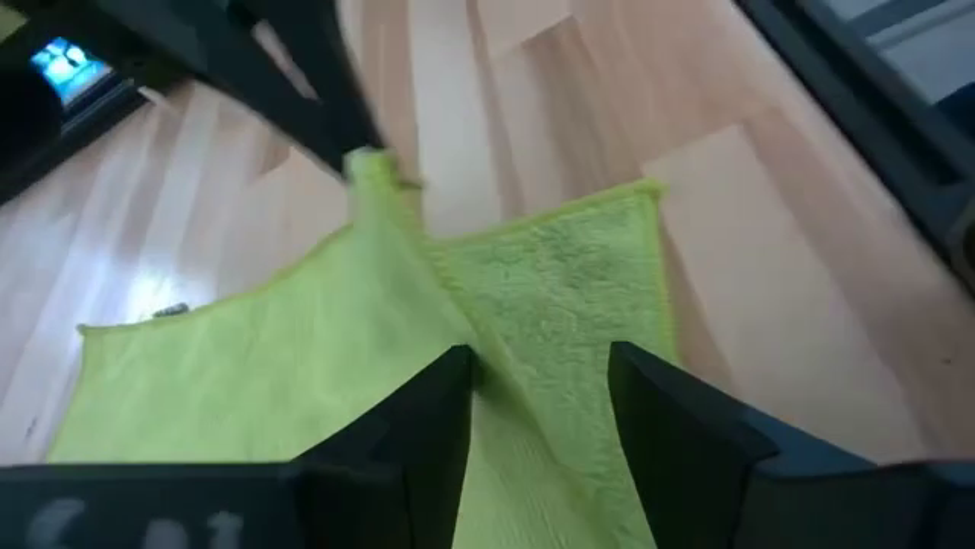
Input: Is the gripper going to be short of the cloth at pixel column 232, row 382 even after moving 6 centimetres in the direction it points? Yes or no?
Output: yes
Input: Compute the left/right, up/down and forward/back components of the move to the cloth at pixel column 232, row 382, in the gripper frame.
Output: 5.0 inches left, 2.5 inches down, 3.7 inches forward
